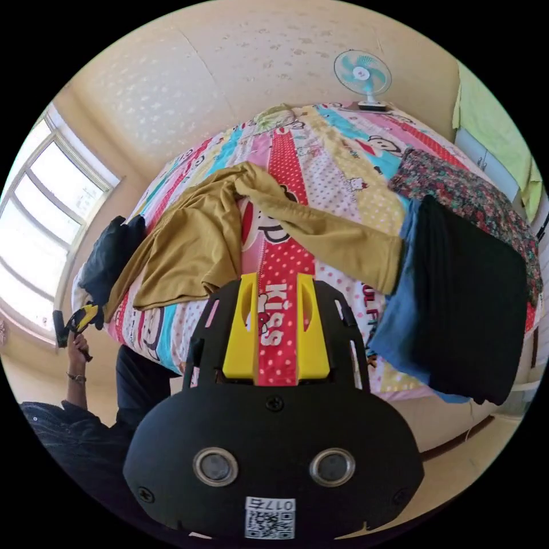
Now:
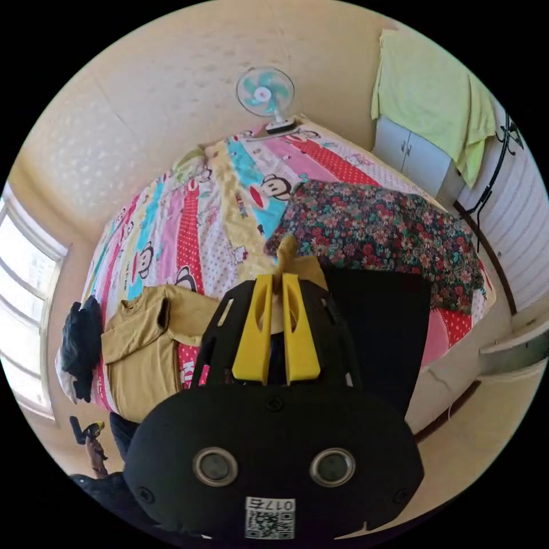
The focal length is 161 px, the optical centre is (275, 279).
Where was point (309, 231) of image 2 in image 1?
[433, 183]
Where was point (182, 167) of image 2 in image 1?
[268, 117]
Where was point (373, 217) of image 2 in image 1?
[480, 194]
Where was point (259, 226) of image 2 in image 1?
[375, 167]
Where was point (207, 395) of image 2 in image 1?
on the gripper
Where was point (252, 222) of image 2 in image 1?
[366, 163]
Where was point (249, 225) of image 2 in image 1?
[363, 164]
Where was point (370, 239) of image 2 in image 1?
[481, 208]
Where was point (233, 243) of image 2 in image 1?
[346, 174]
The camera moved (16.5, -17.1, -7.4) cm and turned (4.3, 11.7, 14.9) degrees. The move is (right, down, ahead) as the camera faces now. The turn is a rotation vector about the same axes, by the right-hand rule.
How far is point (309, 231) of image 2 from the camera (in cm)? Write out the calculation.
Match in image 1: (433, 183)
Lens distortion: too large to triangulate
Depth by eye ≈ 38.2 cm
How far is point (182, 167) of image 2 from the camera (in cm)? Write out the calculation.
Match in image 1: (268, 117)
Lens distortion: too large to triangulate
Depth by eye ≈ 78.3 cm
